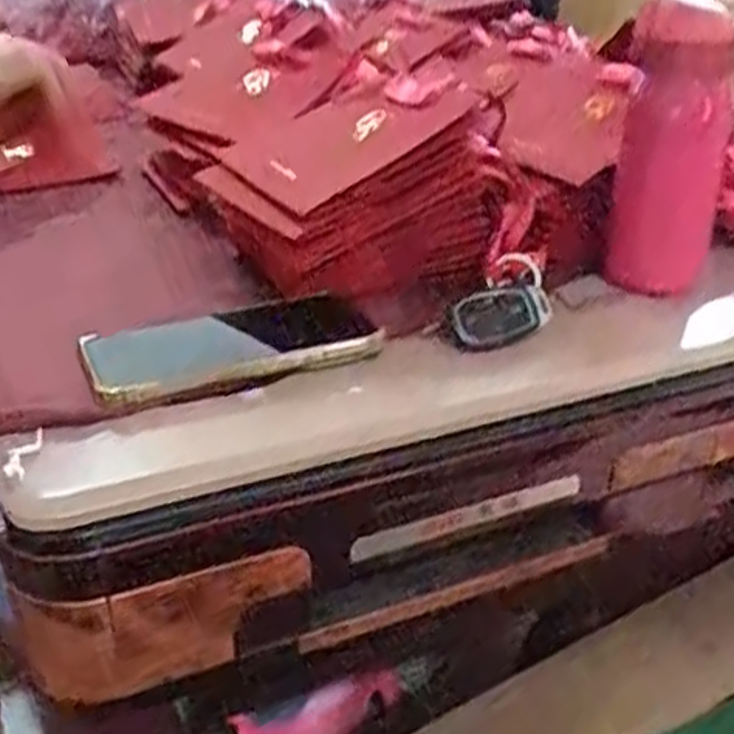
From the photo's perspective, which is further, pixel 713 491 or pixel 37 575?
pixel 713 491

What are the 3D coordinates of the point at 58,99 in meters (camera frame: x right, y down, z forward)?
(-0.228, -0.197, 0.699)

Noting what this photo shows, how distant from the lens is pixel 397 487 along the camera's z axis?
491 mm

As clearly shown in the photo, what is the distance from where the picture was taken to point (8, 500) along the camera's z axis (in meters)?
0.448

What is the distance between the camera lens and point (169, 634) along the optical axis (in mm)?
468

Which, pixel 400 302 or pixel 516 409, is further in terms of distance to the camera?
pixel 400 302

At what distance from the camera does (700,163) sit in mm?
587

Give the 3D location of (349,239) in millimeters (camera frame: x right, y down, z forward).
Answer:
(-11, -78, 581)

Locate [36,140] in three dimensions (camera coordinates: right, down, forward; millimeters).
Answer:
(-265, -182, 760)

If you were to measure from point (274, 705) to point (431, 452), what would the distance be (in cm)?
66.9

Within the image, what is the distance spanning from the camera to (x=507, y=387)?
1.734ft

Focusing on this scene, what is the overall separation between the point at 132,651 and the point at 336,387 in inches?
6.61

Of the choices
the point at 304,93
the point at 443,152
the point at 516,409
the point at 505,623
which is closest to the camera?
the point at 516,409

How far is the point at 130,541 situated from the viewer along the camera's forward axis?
444 millimetres

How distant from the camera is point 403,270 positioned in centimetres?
61.0

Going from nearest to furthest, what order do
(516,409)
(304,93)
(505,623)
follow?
(516,409) < (304,93) < (505,623)

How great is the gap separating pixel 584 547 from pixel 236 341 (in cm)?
24.9

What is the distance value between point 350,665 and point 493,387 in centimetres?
64.2

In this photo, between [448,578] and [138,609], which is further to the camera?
[448,578]

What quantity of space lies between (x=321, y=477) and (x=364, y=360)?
0.265 feet

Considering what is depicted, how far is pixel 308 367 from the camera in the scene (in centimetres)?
50.9

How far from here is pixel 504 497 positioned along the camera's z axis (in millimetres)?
525

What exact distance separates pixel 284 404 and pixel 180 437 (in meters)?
0.057
